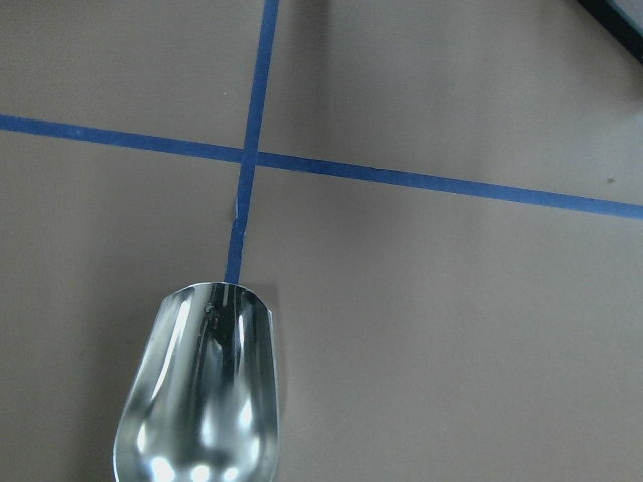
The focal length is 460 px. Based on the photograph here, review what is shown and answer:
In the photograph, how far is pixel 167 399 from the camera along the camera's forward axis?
0.287 meters

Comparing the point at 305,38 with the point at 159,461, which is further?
the point at 305,38

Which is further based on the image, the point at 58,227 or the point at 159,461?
the point at 58,227

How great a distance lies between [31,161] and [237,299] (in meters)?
0.171

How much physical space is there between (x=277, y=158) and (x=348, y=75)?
77 mm

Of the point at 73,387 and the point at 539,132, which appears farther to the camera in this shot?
the point at 539,132

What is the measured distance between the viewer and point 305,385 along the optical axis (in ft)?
1.053

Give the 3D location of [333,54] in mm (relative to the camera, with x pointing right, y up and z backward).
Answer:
(7, 132, -330)

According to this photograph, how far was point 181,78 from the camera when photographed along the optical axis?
0.325 m

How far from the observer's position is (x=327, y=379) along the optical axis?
1.054 ft

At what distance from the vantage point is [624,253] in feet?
1.098

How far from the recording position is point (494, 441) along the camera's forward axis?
32.4 centimetres

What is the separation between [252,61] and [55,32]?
138mm

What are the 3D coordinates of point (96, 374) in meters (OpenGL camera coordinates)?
(-0.153, -0.091, -0.314)

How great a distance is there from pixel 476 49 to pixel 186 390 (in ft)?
1.006

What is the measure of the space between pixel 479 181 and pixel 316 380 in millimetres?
181

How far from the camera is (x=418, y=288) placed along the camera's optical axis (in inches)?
12.86

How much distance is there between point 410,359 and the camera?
0.324 metres

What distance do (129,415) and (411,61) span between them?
0.301m

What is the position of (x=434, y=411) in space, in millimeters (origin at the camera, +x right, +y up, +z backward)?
(78, -120, -324)

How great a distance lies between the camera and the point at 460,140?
332mm
